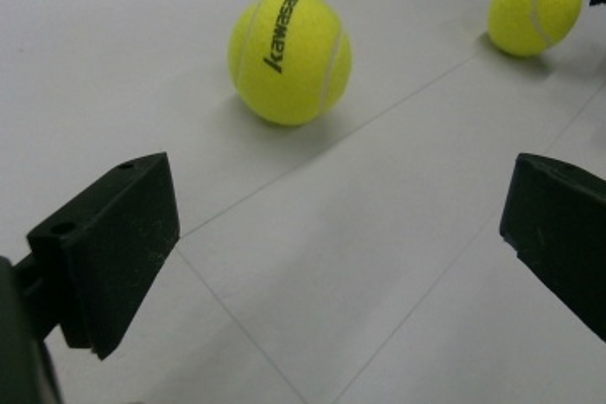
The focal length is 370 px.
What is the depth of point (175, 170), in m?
0.175
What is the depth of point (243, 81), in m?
0.180
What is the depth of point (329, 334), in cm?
14.5
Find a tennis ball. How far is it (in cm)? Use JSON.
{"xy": [290, 47], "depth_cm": 16.6}
